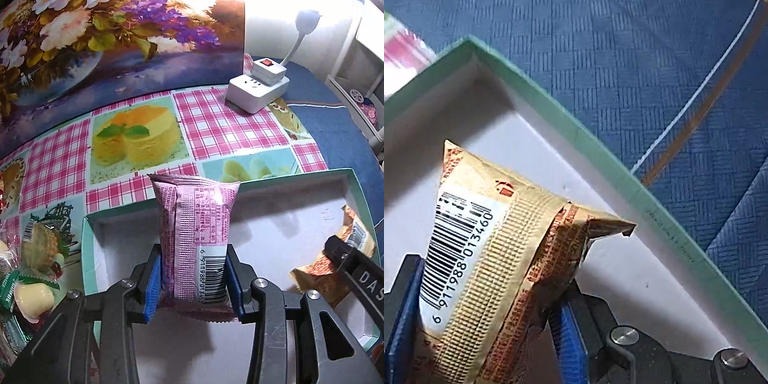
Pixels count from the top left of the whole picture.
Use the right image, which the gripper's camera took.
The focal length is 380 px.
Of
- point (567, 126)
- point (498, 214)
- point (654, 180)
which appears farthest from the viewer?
point (654, 180)

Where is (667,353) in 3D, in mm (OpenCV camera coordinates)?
(22, 36, 78)

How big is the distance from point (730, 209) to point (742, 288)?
0.119 feet

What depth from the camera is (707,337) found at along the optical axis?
14.7cm

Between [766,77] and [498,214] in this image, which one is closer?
[498,214]

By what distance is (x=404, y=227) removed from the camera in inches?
5.98

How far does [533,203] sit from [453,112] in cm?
9.1

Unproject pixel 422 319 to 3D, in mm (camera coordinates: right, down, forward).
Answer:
(-38, 34, 88)

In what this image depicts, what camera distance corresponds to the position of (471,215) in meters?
0.10

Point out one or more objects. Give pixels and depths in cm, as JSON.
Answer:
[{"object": "golden snack packet", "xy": [492, 285], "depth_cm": 8.9}]

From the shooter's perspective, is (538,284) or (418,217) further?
(418,217)

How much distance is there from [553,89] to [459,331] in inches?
4.84

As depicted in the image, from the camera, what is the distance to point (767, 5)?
0.660 feet

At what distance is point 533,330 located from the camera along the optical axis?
0.10 meters

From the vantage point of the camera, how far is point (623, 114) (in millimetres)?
173

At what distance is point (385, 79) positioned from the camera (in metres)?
0.17

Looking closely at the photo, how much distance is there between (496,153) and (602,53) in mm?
75

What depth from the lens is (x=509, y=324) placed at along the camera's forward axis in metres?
0.09
